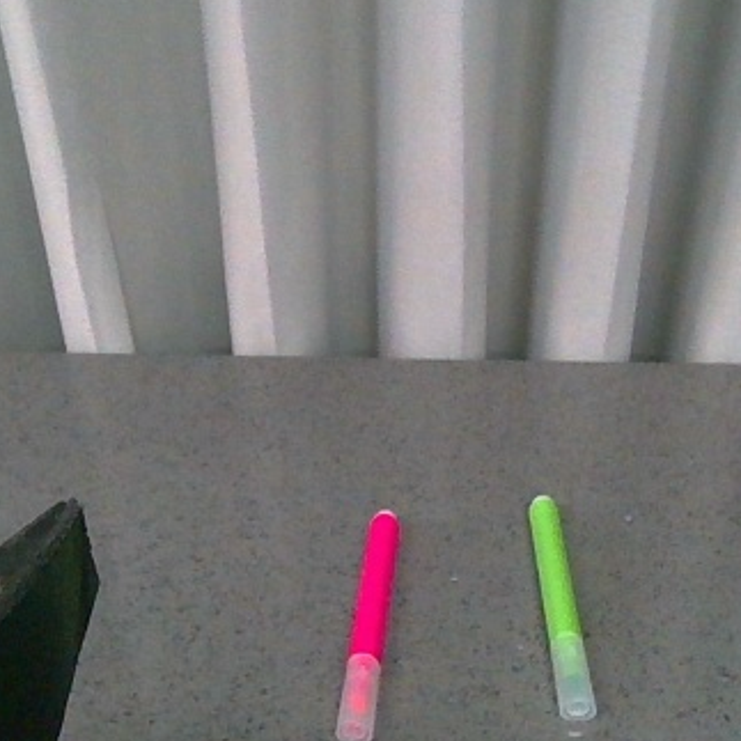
gripper pushed 0.11 meters where it points... still short of the pink pen seen at [365, 620]?
=> Yes
What's the sideways correction so the jaws line up with the pink pen seen at [365, 620]?
=> It comes to 0.014 meters left.
In the wrist camera image, does the gripper need to move up or down to point straight at the pink pen seen at [365, 620]?
=> Down, in the image.
